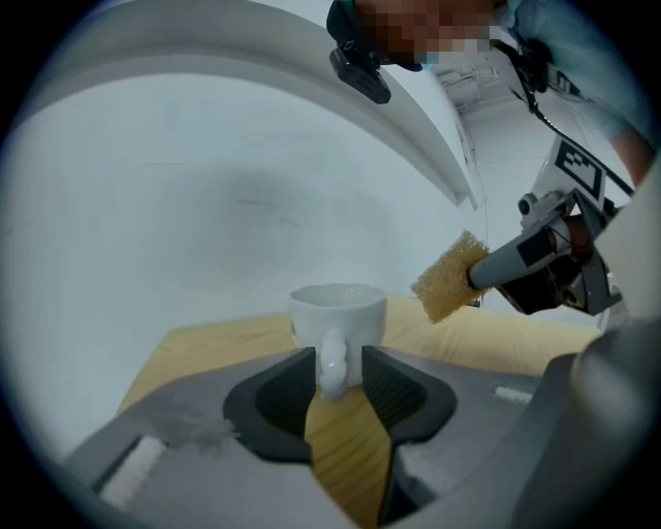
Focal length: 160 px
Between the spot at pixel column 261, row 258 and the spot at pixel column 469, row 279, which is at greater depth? The spot at pixel column 261, row 258.
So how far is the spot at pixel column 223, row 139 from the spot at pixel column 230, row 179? Roughly 91 mm.
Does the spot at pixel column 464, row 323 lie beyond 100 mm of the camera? Yep.
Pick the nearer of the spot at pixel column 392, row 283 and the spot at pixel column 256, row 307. The spot at pixel column 256, row 307.
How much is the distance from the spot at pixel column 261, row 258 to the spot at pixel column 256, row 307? Roughly 109 mm.
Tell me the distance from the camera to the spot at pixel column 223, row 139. Roughly 224 mm.
